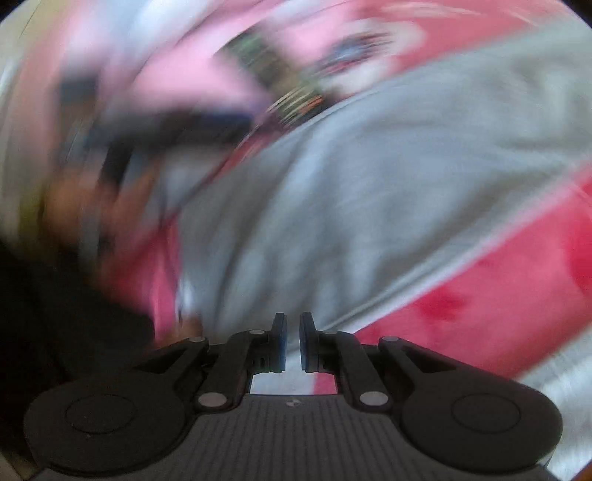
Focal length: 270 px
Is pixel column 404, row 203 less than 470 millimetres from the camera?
yes
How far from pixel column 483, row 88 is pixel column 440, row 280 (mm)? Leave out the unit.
199
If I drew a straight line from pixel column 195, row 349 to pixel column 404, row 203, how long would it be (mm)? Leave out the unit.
171
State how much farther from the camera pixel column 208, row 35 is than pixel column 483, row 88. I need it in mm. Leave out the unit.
73
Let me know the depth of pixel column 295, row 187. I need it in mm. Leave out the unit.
249
